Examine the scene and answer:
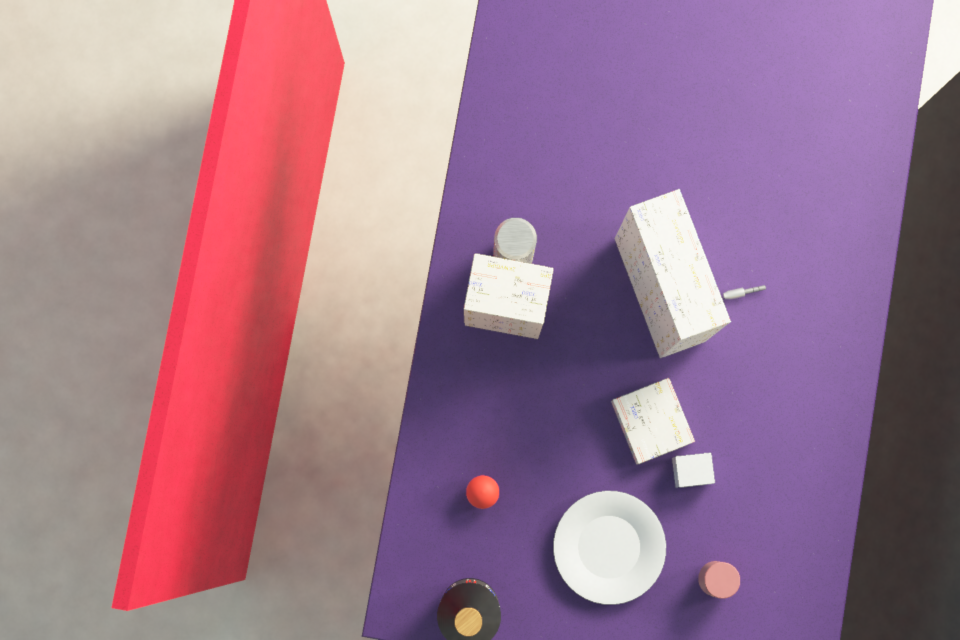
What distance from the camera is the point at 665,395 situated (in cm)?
209.9

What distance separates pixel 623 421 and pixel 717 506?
0.550ft

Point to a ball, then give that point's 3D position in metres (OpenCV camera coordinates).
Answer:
(482, 492), at (0.003, 0.221, 2.068)

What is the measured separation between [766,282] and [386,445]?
1071mm

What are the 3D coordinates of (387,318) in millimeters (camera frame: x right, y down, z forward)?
(-174, -3, 3045)

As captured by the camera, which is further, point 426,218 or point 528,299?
point 426,218

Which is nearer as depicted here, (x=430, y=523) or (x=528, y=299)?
(x=528, y=299)

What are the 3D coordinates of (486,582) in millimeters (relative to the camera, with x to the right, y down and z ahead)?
(8, 341, 2096)

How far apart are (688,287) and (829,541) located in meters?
0.428

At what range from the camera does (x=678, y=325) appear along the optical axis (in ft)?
6.287

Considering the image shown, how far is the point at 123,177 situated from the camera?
3077 millimetres

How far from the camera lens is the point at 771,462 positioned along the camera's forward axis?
83.30 inches

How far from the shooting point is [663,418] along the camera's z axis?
209.5 cm

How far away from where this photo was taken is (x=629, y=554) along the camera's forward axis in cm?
209.7

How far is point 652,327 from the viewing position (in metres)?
2.101

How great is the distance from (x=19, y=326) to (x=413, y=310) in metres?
0.742

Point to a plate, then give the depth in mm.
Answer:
[609,547], 2098 mm

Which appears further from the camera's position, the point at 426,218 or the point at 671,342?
the point at 426,218

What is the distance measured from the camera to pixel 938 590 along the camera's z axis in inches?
84.15
